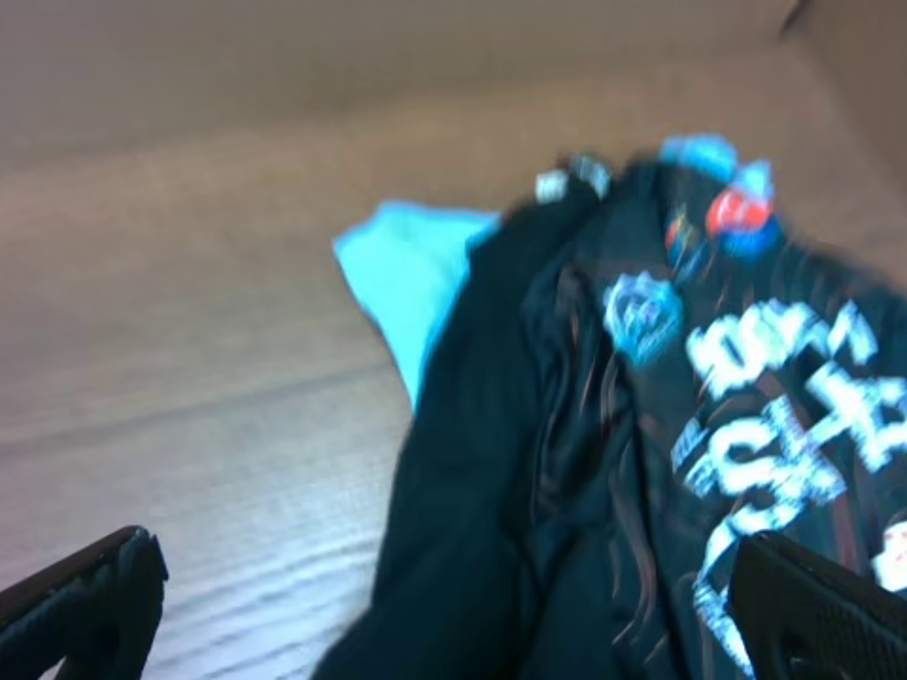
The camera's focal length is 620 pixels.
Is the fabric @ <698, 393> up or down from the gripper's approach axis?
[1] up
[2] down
[2] down
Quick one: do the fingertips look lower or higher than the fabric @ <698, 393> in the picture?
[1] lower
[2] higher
[1] lower
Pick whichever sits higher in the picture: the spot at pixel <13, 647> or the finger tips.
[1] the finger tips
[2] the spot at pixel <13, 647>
[1] the finger tips
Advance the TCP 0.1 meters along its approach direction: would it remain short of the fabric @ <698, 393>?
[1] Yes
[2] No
[1] Yes
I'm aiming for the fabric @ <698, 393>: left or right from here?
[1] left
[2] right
[2] right
